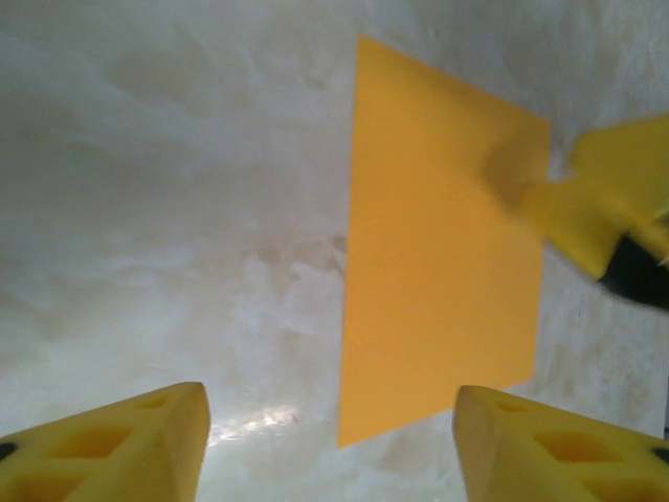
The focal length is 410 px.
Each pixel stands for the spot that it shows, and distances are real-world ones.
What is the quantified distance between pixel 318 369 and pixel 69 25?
155 millimetres

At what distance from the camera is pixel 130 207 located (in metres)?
0.133

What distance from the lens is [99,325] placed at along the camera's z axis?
0.424ft

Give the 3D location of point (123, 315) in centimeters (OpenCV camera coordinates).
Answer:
(-6.9, 2.1, 13.3)

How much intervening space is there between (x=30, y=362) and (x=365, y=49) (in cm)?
18.0

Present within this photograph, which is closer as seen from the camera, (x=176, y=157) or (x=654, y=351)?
(x=176, y=157)

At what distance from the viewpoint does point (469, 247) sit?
0.253 metres

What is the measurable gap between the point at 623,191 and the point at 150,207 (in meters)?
0.150

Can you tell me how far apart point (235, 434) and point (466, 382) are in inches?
6.23

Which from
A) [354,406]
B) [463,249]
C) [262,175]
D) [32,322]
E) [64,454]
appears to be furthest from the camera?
[463,249]

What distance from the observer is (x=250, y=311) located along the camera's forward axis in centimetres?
16.3

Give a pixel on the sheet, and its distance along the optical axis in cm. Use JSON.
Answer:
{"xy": [445, 251], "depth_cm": 23.9}

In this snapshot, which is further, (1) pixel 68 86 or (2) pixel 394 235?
(2) pixel 394 235

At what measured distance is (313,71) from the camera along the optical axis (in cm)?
17.5

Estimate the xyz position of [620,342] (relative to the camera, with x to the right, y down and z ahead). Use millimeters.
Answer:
(305, 98, 439)

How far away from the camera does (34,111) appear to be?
11.5cm

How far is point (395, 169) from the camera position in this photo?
0.209m

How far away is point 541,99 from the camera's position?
300 mm
